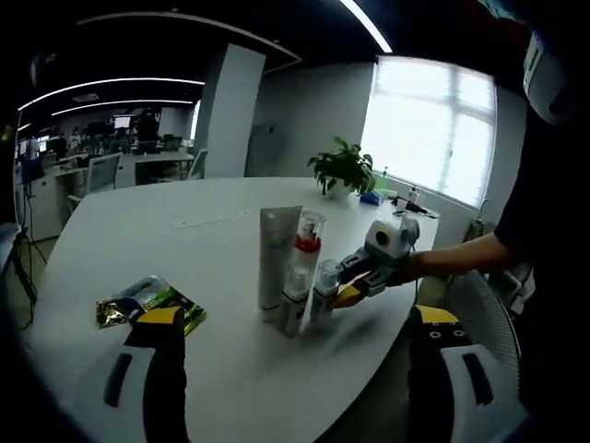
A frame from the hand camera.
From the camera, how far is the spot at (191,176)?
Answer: Around 172.8 cm.
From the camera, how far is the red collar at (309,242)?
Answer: Around 28.1 cm.
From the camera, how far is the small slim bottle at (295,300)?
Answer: Around 22.9 cm.
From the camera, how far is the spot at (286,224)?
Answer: Around 23.2 cm.
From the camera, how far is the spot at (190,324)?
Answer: Around 23.2 cm.
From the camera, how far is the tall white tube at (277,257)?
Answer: Around 23.8 cm.
